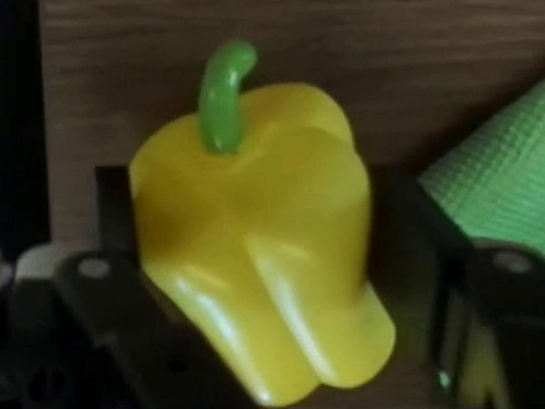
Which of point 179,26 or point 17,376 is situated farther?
point 179,26

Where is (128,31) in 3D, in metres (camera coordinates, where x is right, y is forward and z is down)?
(-0.029, 0.174, -0.035)

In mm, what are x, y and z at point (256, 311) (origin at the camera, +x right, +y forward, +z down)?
(-3, 153, 18)

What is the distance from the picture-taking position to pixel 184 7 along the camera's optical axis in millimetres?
174

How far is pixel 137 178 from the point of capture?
0.161 m

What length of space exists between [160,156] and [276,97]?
0.082 feet

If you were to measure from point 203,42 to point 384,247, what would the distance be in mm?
55

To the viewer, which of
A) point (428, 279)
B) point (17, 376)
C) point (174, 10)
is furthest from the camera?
point (174, 10)

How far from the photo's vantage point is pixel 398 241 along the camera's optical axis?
6.08 inches

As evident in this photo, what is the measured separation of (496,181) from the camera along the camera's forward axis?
0.190 metres

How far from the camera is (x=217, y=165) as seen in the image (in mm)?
155

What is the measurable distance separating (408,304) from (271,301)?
0.073 ft

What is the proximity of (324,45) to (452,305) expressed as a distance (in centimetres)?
6.7

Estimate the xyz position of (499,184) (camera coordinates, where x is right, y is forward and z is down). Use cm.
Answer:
(4.5, 19.0, -0.5)

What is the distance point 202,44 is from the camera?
17.8 cm

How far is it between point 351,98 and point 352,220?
40 mm

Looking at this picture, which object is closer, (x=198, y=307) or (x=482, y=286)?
(x=482, y=286)

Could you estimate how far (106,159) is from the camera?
0.612 ft

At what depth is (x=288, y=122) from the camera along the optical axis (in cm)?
16.1

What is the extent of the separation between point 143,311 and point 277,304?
0.047 metres

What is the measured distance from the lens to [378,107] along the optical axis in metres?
0.192

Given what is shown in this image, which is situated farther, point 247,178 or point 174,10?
point 174,10

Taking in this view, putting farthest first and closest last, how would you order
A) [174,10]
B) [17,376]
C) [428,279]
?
1. [174,10]
2. [428,279]
3. [17,376]
